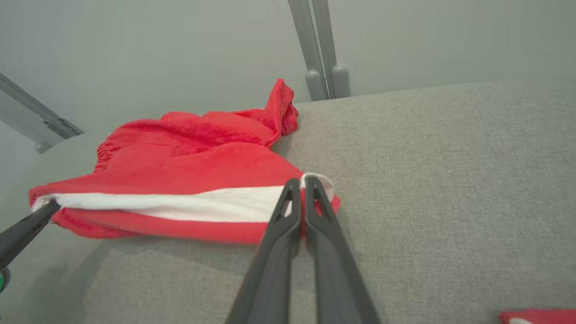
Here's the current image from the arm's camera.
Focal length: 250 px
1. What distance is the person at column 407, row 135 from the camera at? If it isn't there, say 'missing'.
missing
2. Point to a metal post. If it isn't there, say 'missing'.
column 323, row 36
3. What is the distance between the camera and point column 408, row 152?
Its depth is about 261 millimeters.
